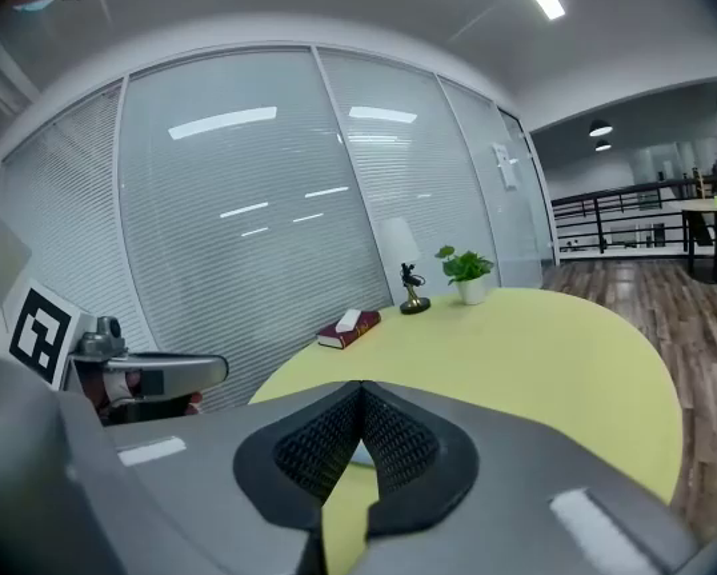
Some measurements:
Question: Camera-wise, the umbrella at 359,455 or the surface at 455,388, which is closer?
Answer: The umbrella at 359,455

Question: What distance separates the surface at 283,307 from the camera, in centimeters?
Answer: ~83.2 cm

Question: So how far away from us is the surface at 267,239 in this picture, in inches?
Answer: ~31.0 in

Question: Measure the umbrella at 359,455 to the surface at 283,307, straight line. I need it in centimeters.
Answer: ~68.5 cm

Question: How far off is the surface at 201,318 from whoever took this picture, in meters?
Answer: ~0.693 m

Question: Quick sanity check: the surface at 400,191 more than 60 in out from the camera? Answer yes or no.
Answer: No

